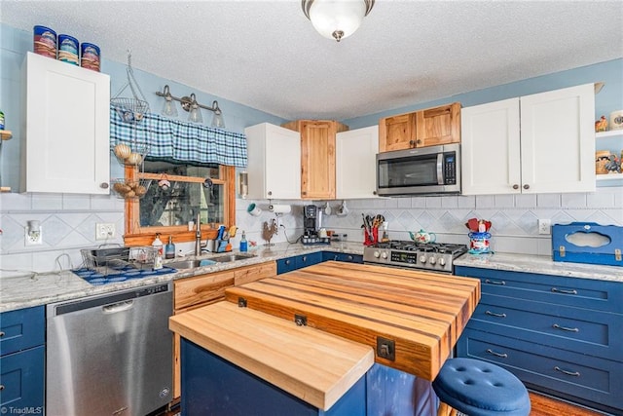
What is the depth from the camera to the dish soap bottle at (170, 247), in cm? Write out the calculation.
Opposite edges: (170, 236), (170, 259)
Physical size across the view ≈ 19.3 cm
Size in pixels = 259 - 236 = 23 px
Focal length ≈ 300 px
Depth = focal length · physical size / size in pixels = 300 · 19.3 / 23 = 251.7 cm
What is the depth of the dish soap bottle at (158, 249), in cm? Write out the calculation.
Opposite edges: (156, 233), (158, 269)
Physical size across the view ≈ 25.3 cm
Size in pixels = √((158 - 156)² + (269 - 233)²) = 36 px
Depth = focal length · physical size / size in pixels = 300 · 25.3 / 36 = 210.8 cm
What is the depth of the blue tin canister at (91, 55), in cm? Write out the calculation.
Opposite edges: (90, 42), (90, 69)
Physical size across the view ≈ 17.4 cm
Size in pixels = 69 - 42 = 27 px
Depth = focal length · physical size / size in pixels = 300 · 17.4 / 27 = 193.3 cm
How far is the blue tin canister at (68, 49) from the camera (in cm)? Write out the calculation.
Opposite edges: (68, 35), (68, 63)
Physical size across the view ≈ 17.1 cm
Size in pixels = 63 - 35 = 28 px
Depth = focal length · physical size / size in pixels = 300 · 17.1 / 28 = 183.2 cm
